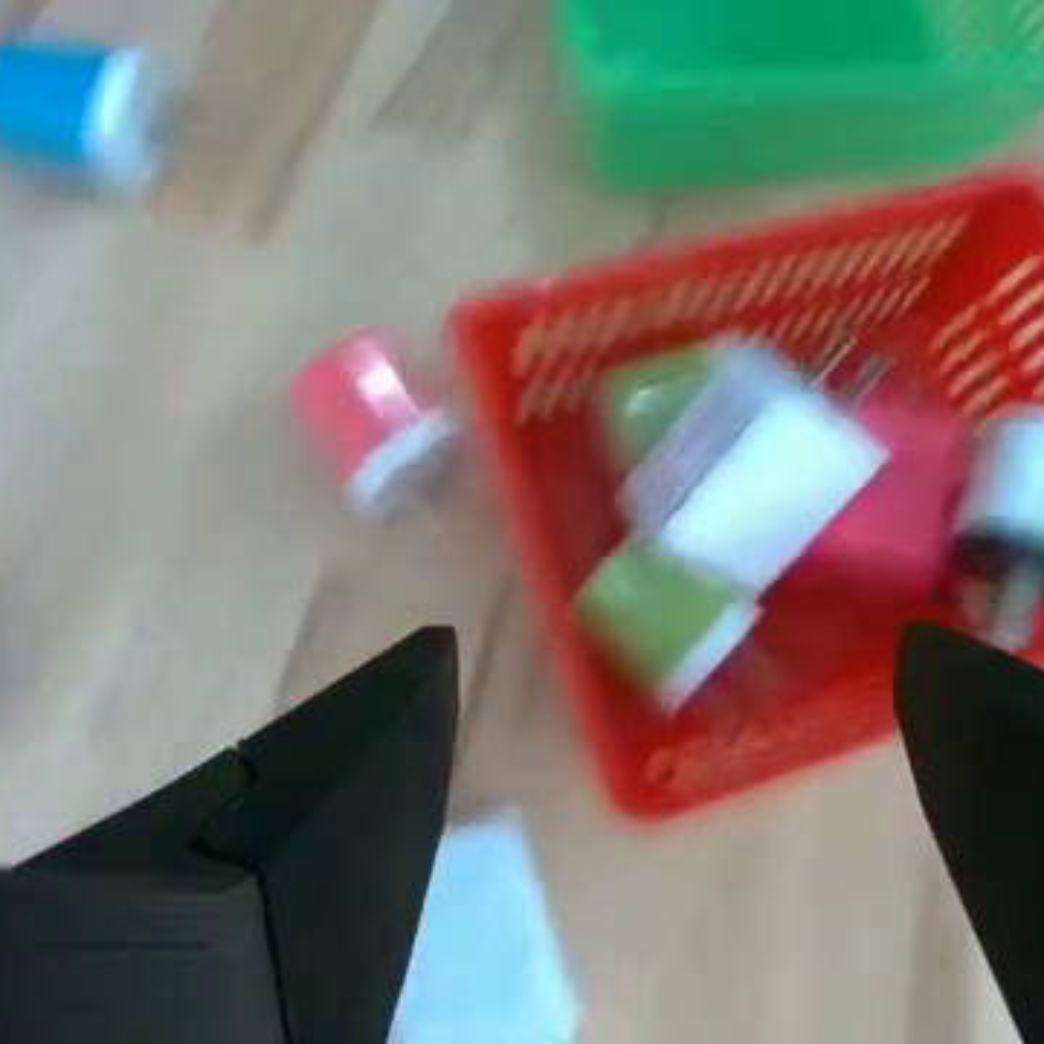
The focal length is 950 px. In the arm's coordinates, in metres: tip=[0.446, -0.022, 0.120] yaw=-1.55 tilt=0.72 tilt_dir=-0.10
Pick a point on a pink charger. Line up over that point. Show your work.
Pink charger: at (378, 430)
Going straight down, the gripper lands at: (622, 758)
Gap right in the image ~ -0.056 m
Gap up in the image ~ 0.072 m
Image right, in the arm's axes = (cos(yaw), sin(yaw)) = (cos(-1.55), sin(-1.55)) = (0.021, -1.000)
Image up, in the arm's axes = (-sin(yaw), cos(yaw)) = (1.000, 0.021)
Move = gap right * image right + gap up * image up = -0.056 * (0.021, -1.000) + 0.072 * (1.000, 0.021) = (0.071, 0.058) m
New position = tip + move = (0.446, -0.022) + (0.071, 0.058) = (0.517, 0.036) m
Length of the move = sqrt(0.071**2 + 0.058**2) = 0.092 m
Lined up to begin with (within 0.02 m)? 0.092 >= 0.02, so no
